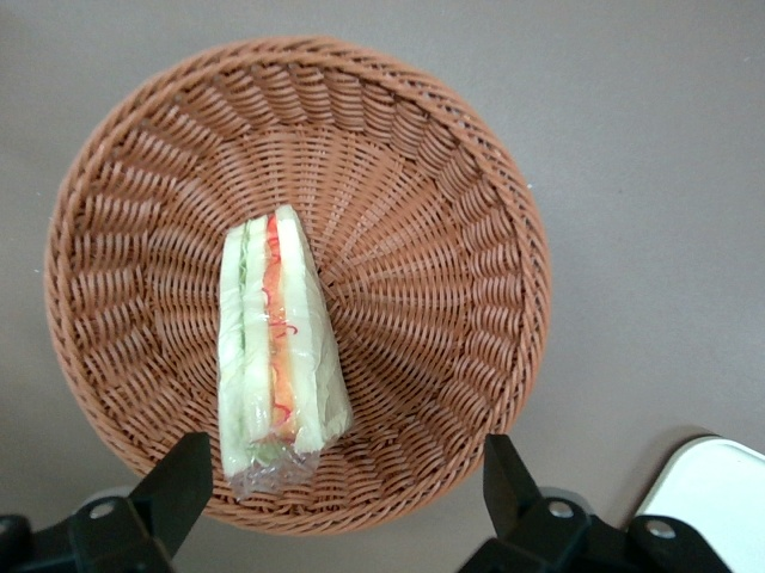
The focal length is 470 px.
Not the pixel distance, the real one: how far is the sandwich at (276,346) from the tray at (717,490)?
That's roughly 34.3 cm.

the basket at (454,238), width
roughly 29.1 cm

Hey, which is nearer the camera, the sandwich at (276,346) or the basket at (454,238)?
the sandwich

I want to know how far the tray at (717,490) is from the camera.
Roughly 34.3 cm from the viewpoint.

